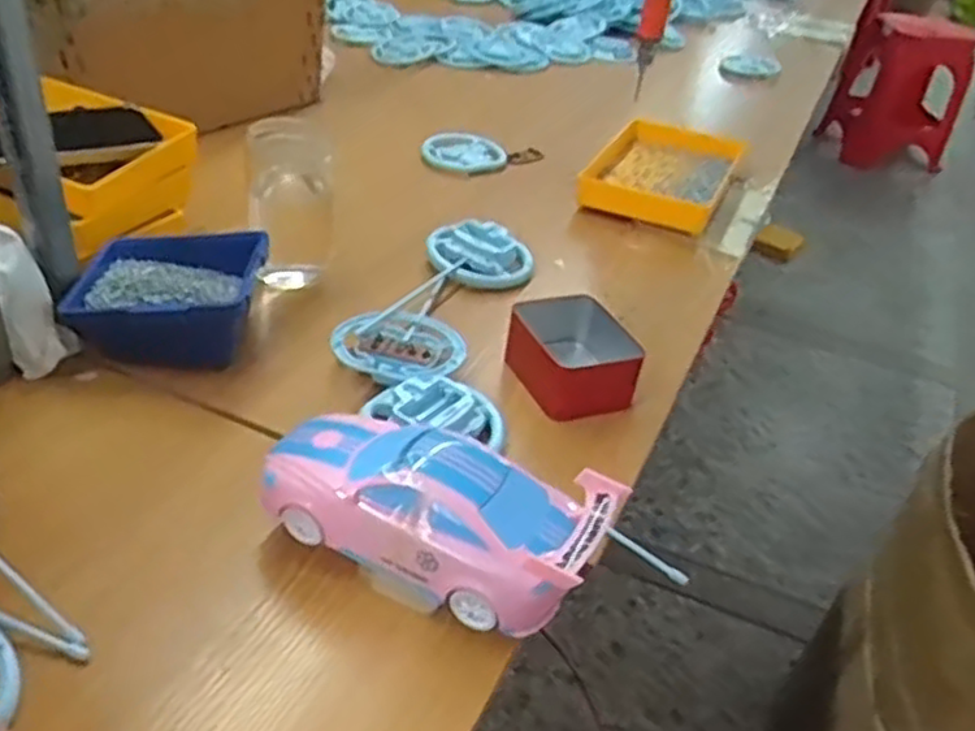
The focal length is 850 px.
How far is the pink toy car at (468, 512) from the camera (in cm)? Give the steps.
Opposite edges: (263, 469), (594, 559)
Real size ≈ 19.7 cm
Size in the image = √((594 − 263)² + (559 − 469)²) = 343 px
Depth = focal length × real size ÷ size in the image = 850 × 19.7 ÷ 343 = 48.8 cm
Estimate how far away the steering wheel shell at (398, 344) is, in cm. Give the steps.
Opposite edges: (330, 346), (467, 346)
Real size ≈ 10.9 cm
Size in the image = 467 − 330 = 137 px
Depth = focal length × real size ÷ size in the image = 850 × 10.9 ÷ 137 = 67.6 cm
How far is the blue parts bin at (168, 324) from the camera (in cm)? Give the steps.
Opposite edges: (58, 300), (252, 300)
Real size ≈ 15.5 cm
Size in the image = 252 − 58 = 194 px
Depth = focal length × real size ÷ size in the image = 850 × 15.5 ÷ 194 = 67.9 cm
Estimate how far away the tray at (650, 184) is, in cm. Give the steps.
Opposite edges: (593, 158), (725, 191)
Real size ≈ 15.4 cm
Size in the image = √((725 − 593)² + (191 − 158)²) = 136 px
Depth = focal length × real size ÷ size in the image = 850 × 15.4 ÷ 136 = 96.2 cm
